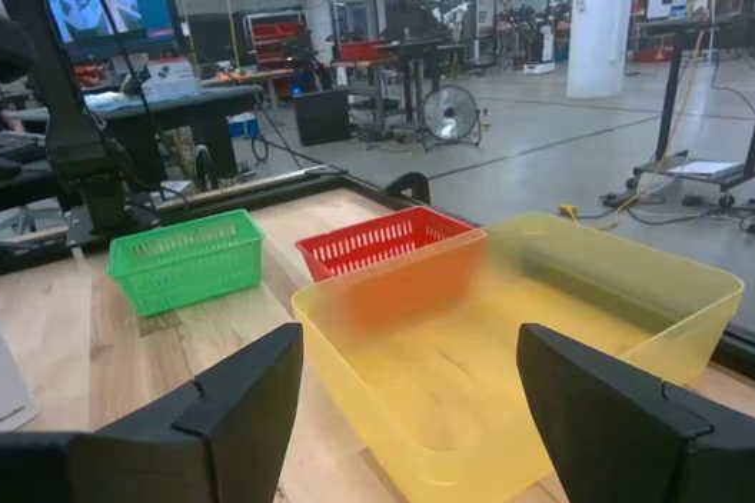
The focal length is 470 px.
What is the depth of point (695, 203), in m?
2.723
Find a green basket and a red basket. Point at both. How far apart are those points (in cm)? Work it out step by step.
Green basket: pixel (183, 263), depth ≈ 46.1 cm
Red basket: pixel (355, 247), depth ≈ 48.3 cm
Offset across the image ≈ 17.1 cm
Depth offset = 48.3 − 46.1 = 2.2 cm
Straight-line distance = √(offset across the image² + depth offset²) = √(17.1² + 2.2²) = 17.2 cm
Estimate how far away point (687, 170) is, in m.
2.863
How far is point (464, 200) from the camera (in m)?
3.172
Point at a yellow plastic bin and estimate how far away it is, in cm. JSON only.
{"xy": [418, 373], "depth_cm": 34.9}
